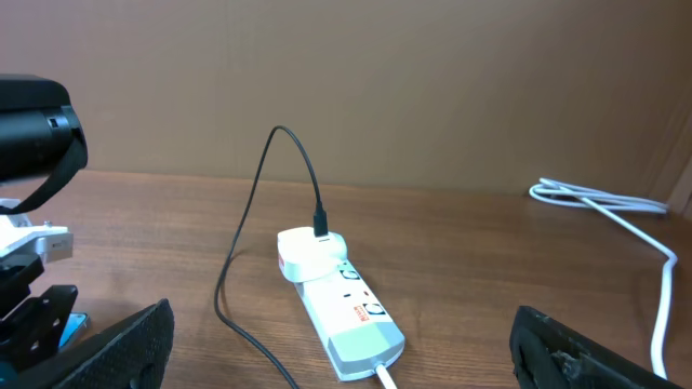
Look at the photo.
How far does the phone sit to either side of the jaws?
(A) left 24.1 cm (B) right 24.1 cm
(A)
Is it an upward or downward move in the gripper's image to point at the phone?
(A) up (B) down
(B)
